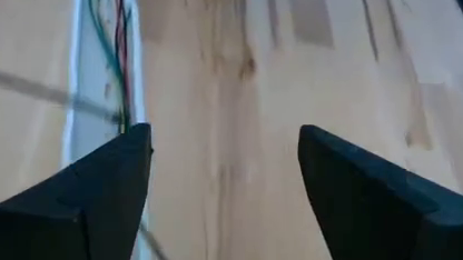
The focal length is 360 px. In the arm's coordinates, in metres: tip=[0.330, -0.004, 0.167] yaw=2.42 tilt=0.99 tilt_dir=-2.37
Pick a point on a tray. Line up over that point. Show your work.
Tray: pixel (89, 73)
Spot straight below the gripper: (176, 258)
Error right in the image: about -0.087 m
Error up in the image: about 0.150 m
Image right, in the arm's axes = (cos(yaw), sin(yaw)) = (cos(2.42), sin(2.42)) = (-0.751, 0.661)
Image up, in the arm's axes = (-sin(yaw), cos(yaw)) = (-0.661, -0.751)
Move = error right * image right + error up * image up = -0.087 * (-0.751, 0.661) + 0.150 * (-0.661, -0.751) = (-0.034, -0.170) m
Target = tip + move = (0.330, -0.004) + (-0.034, -0.170) = (0.296, -0.174) m
Distance to move = sqrt((-0.034)^2 + (-0.170)^2) = 0.173 m
Lined up before moving (within 0.02 m)? 0.173 >= 0.02, so no
